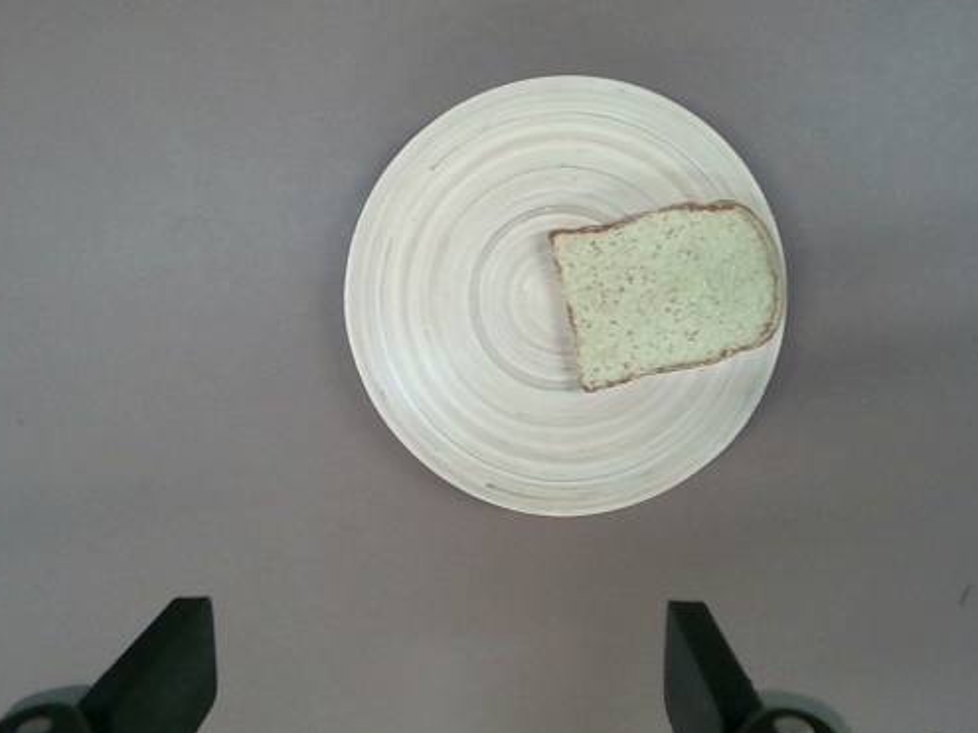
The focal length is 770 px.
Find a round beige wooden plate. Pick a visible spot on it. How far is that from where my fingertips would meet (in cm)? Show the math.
Where the fingertips would meet: at (440, 645), depth ≈ 16.4 cm
Round beige wooden plate: at (457, 326), depth ≈ 55.9 cm
Forward = object depth - fingertip depth = 55.9 - 16.4 = 39.5 cm
Right of the fingertips ≈ -1.2 cm
Down from the fingertips ≈ -8.4 cm
Total distance = sqrt(forward^2 + right^2 + down^2) = sqrt(39.5^2 + (-1.2)^2 + (-8.4)^2) = 40.4 cm
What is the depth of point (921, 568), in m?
0.589
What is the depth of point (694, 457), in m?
0.547
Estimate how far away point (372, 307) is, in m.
0.547
